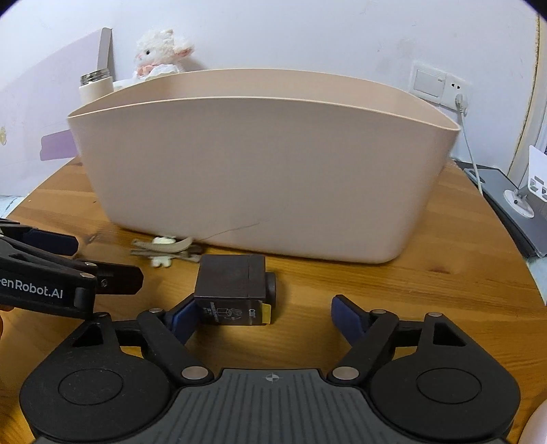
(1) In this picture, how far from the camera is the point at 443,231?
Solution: 23.0 centimetres
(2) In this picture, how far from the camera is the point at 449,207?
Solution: 26.8 centimetres
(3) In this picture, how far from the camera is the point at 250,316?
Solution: 13.2 centimetres
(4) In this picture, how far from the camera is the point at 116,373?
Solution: 5.0 centimetres
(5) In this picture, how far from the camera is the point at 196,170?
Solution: 14.3 centimetres
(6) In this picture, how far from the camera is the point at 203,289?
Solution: 12.1 centimetres
